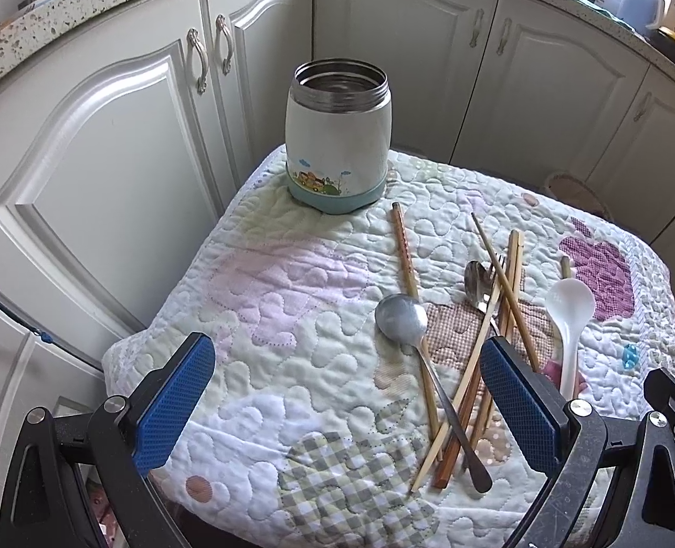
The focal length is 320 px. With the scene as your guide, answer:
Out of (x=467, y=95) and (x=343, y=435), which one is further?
(x=467, y=95)

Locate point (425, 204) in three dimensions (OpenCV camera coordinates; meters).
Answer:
(0.092, -0.073, 0.327)

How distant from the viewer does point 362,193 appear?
0.994 feet

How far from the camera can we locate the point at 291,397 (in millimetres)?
225

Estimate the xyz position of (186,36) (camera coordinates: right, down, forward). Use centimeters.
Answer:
(-21.3, -32.1, 32.0)

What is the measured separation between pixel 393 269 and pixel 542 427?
0.22m

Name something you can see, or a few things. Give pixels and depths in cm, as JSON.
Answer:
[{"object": "metal spoon", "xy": [403, 323], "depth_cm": 25.2}, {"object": "quilted cloth", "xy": [266, 308], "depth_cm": 25.9}, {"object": "white insulated jar", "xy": [337, 139], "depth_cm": 24.6}]

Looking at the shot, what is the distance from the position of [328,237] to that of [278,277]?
0.06 meters

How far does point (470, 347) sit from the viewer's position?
245 mm

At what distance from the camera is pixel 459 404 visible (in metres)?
0.22

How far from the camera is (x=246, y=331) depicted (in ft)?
0.81

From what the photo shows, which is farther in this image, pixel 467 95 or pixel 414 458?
pixel 467 95

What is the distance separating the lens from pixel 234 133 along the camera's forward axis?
0.56 m

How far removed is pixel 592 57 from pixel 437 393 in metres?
0.87

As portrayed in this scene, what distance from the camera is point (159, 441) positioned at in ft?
0.23

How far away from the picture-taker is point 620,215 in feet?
2.65

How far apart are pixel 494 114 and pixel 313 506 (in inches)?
36.80

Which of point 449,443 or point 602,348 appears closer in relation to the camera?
point 449,443
